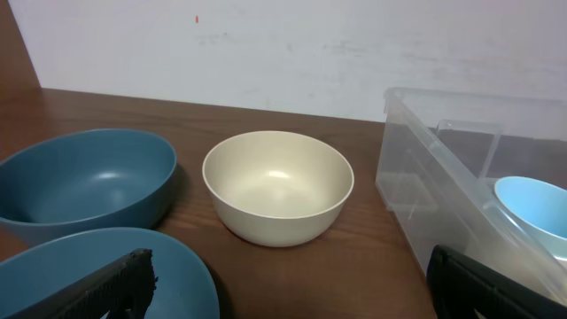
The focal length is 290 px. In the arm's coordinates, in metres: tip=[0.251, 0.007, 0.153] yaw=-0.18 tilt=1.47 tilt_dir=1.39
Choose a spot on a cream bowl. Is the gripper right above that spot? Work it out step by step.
Cream bowl: at (278, 176)
Where the gripper would land: below the picture
Offset right in the picture ≈ 0.006 m
Offset up in the picture ≈ 0.256 m
Picture right, in the arm's axes = (cos(yaw), sin(yaw)) = (cos(-0.18), sin(-0.18)) = (0.984, -0.179)
Picture up, in the arm's axes = (-sin(yaw), cos(yaw)) = (0.179, 0.984)
Move = offset right · picture right + offset up · picture up = 0.006 · (0.984, -0.179) + 0.256 · (0.179, 0.984) = (0.052, 0.251) m
New position = tip + move = (0.251, 0.007) + (0.052, 0.251) = (0.303, 0.258) m
Distance to move = √(0.052² + 0.251²) = 0.256 m
Lined up (within 0.02 m)? 0.256 ≥ 0.02, so no
